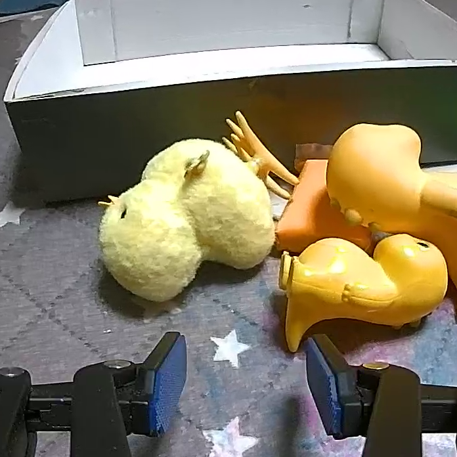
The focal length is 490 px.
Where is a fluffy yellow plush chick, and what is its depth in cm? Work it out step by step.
Location: (178, 225)
Opposite edges: (170, 146), (214, 261)
Size in pixels = sqrt((214 - 170)**2 + (261 - 146)**2) = 123 px
True size ~ 5.5 cm
Distance from the camera = focal length * true size / size in pixels = 490 * 5.5 / 123 = 21.9 cm
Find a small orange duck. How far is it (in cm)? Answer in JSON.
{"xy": [362, 284], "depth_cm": 18.0}
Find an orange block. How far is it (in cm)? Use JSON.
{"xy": [312, 212], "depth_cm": 22.9}
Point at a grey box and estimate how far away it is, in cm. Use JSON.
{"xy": [134, 135], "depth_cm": 24.6}
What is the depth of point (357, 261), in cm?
18.8
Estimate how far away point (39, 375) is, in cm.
19.3
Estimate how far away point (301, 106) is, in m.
0.248
